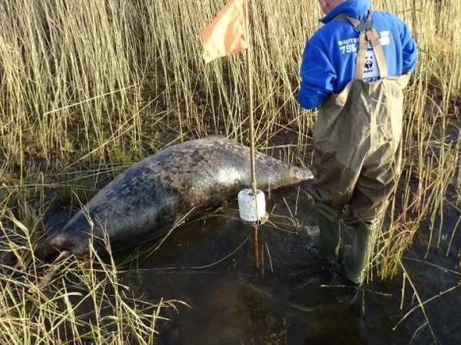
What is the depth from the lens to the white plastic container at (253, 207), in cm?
301.4
